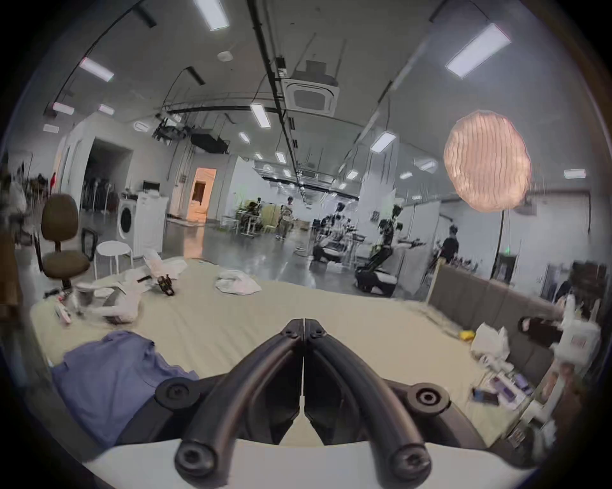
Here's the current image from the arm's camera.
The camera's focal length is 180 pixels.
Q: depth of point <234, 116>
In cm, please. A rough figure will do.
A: The depth is 582 cm.
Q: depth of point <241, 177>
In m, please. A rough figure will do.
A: Roughly 6.97 m from the viewpoint.
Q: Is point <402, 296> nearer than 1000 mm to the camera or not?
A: Nope.
